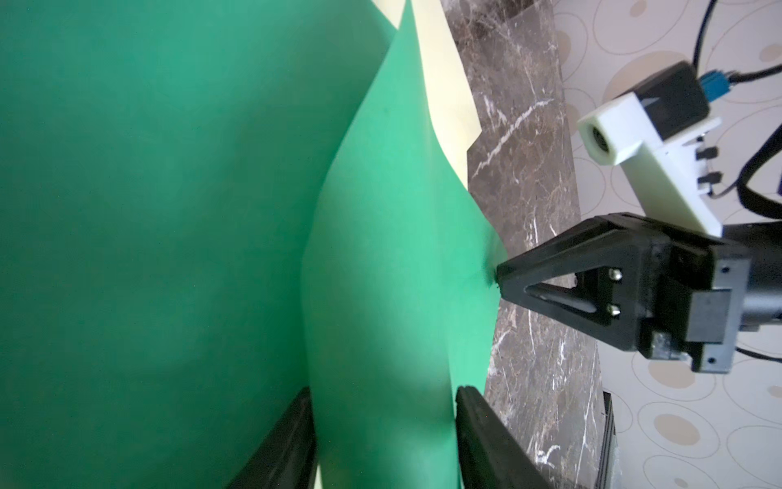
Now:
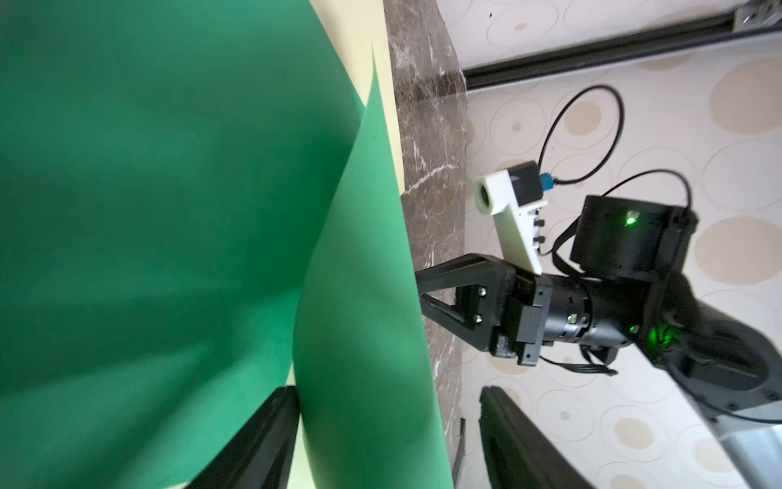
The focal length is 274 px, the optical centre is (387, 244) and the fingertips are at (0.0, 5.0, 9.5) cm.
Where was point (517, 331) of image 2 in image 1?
[686, 327]
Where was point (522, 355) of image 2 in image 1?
[700, 358]
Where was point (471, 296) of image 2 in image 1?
[600, 280]
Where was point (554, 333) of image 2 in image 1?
[763, 315]
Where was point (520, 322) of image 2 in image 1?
[689, 314]
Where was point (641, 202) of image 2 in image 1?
out of view
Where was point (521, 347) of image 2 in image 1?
[696, 348]
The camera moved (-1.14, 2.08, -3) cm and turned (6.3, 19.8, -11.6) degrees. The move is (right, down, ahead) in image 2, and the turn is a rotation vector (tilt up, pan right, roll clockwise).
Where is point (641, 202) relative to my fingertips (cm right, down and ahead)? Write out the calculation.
Same point in image 1: out of view, so can't triangulate
Depth ≈ 20.8 cm
Right of the camera ≈ 19.3 cm
Down from the camera ≈ -3.0 cm
Offset = (right, down, depth) - fingertips = (19.3, -3.0, 20.8) - (0.0, 5.0, 9.5) = (19.3, -8.0, 11.3) cm
Is that point where the fingertips would close? no
